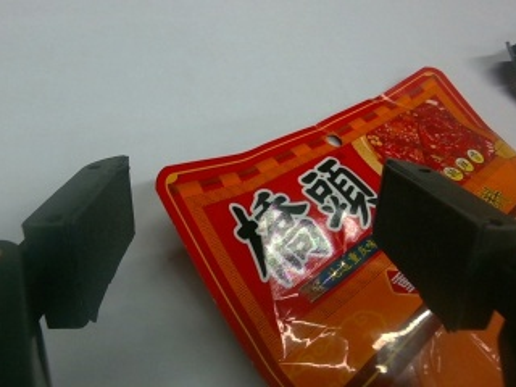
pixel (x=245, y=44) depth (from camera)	191 millimetres.
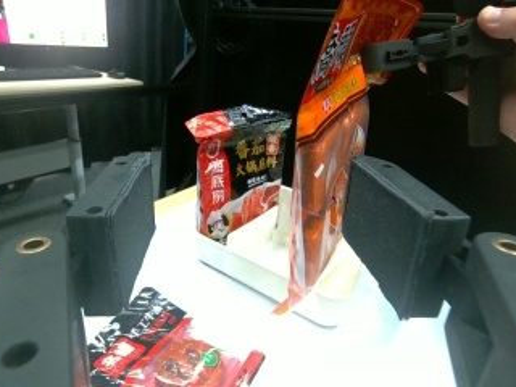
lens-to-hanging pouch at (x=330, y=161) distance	281 millimetres.
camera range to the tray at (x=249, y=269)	431 millimetres.
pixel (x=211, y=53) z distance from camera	1482 millimetres.
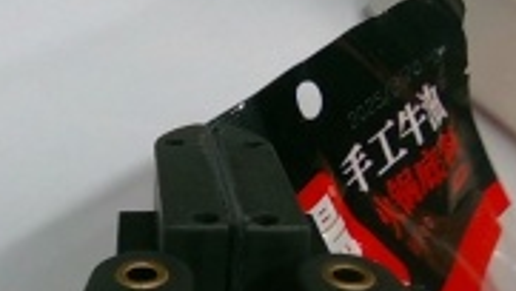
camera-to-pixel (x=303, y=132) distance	130 millimetres.
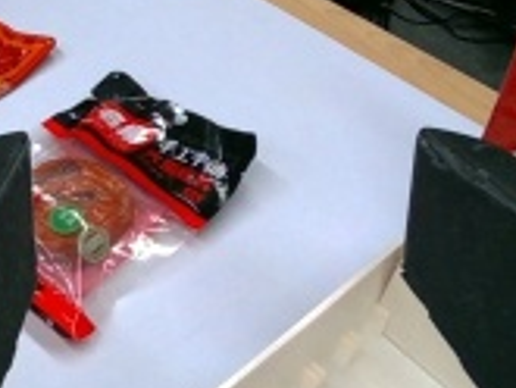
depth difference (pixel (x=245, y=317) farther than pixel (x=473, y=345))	237 millimetres.
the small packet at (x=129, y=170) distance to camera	360 millimetres.
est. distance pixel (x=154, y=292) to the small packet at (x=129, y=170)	70 millimetres.
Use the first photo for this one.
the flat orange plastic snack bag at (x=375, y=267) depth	122 millimetres.
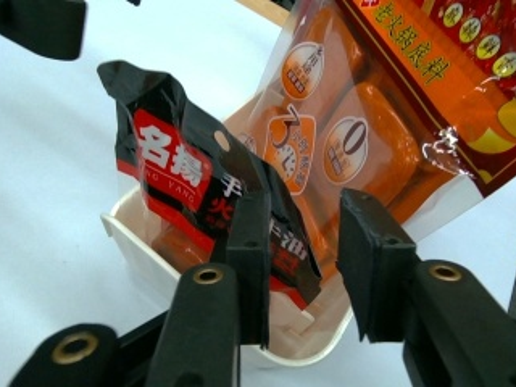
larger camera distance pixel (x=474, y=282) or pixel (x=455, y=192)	Pixel (x=455, y=192).
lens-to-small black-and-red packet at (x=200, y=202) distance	146 millimetres.
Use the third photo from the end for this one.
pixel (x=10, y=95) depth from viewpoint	193 millimetres.
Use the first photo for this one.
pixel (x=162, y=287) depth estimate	111 millimetres.
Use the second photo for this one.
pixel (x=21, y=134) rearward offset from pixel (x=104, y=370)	1608 millimetres.
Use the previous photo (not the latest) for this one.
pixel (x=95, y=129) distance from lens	378 millimetres.
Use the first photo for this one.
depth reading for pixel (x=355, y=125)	174 millimetres.
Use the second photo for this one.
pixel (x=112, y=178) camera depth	85 millimetres.
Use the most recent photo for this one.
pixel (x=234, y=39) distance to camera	419 millimetres.
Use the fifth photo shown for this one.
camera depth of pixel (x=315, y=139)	201 millimetres.
